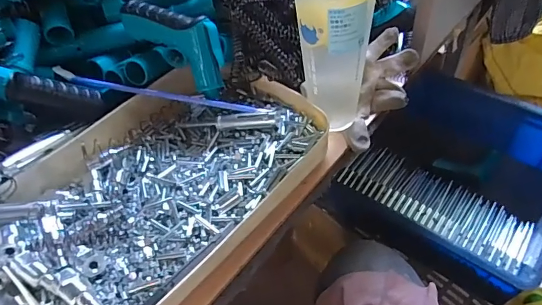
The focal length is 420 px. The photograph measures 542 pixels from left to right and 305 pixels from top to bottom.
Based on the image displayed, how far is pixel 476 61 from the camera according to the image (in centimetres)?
106.8

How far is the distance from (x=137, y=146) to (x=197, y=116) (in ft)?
0.267

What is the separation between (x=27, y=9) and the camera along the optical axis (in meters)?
0.499

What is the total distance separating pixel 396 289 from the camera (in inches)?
19.65

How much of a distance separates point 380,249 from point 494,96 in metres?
0.372

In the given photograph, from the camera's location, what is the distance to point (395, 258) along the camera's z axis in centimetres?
55.1

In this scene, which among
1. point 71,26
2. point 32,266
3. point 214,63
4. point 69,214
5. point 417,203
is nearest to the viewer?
point 32,266

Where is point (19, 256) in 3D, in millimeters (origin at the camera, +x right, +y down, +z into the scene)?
(-223, 93, 391)

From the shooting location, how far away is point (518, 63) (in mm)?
1118

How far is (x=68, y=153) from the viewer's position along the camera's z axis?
19.10 inches

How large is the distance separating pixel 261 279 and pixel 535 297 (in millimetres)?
522

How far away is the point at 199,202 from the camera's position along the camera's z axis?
40.8 centimetres

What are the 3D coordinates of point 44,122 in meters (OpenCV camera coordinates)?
(-0.266, -0.034, 0.525)

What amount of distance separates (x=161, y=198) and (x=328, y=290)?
26.5cm

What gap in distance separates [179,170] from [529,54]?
1.092m

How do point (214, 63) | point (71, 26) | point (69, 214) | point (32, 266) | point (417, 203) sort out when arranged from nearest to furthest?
1. point (32, 266)
2. point (69, 214)
3. point (214, 63)
4. point (71, 26)
5. point (417, 203)

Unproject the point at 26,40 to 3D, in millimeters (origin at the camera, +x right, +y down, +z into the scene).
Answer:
(-265, -121, 492)

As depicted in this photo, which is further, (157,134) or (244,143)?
(157,134)

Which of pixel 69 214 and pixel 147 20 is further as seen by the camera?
pixel 147 20

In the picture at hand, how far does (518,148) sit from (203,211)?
61.6 cm

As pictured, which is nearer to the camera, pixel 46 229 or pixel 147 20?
pixel 46 229

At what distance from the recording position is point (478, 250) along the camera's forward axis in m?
0.616

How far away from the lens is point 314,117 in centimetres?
46.5
